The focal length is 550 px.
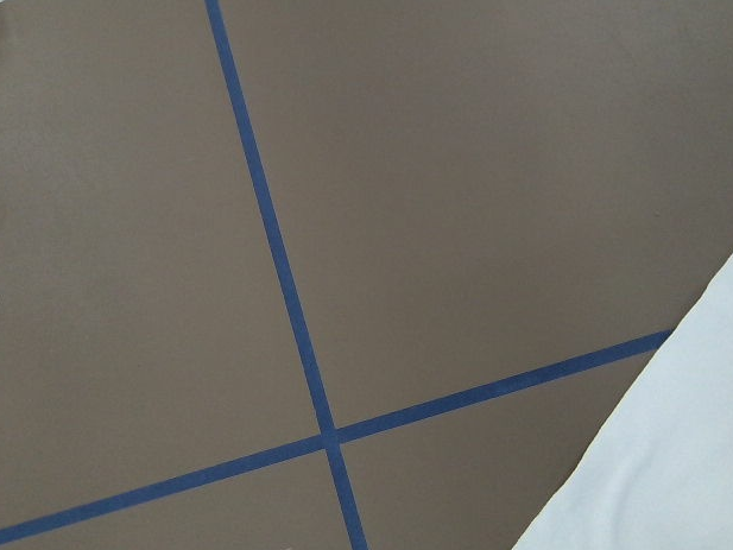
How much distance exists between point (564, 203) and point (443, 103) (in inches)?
4.42

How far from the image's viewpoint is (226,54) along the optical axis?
16.64 inches

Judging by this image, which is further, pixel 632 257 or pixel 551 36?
pixel 551 36

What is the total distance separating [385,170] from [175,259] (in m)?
0.165

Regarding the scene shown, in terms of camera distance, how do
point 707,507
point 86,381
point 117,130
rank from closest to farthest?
point 707,507, point 86,381, point 117,130

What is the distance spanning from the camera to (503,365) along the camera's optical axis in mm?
369

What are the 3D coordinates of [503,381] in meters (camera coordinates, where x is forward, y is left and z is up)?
(0.367, -0.091, -0.071)

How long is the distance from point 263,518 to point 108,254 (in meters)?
0.216

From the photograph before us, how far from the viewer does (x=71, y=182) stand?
1.360 ft

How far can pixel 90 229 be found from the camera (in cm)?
40.7

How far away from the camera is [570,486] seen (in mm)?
351

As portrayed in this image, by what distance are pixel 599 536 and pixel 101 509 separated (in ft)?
1.076

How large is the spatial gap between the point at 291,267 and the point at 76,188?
0.577 feet

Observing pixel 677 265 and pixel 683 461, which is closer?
pixel 683 461

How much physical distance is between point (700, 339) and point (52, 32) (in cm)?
52.8

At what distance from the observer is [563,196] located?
0.385m

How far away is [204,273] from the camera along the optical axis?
39.5 centimetres

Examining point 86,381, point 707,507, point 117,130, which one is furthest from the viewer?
point 117,130

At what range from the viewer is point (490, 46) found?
407 mm

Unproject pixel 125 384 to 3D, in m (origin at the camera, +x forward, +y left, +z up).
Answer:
(0.386, 0.169, -0.077)

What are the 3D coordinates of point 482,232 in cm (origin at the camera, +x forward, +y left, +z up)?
(38.5, -8.1, 3.0)

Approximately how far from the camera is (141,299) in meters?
0.396
